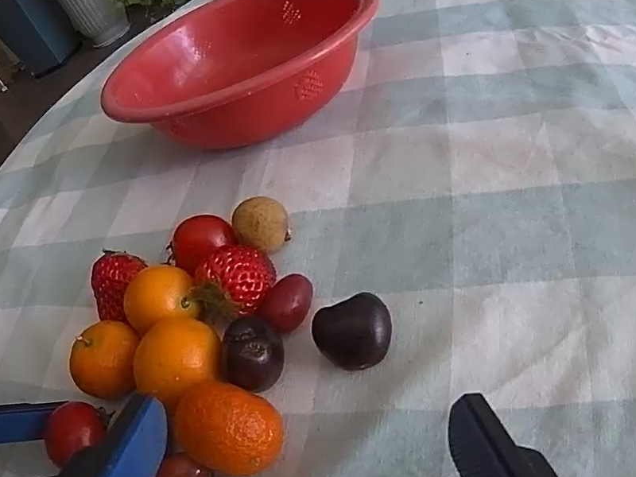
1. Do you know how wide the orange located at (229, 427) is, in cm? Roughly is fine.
4cm
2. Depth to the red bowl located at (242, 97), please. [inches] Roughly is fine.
9in
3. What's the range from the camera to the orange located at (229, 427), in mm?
155mm
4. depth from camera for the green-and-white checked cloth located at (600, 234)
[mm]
182mm
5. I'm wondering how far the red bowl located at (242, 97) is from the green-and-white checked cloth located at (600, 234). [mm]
179mm
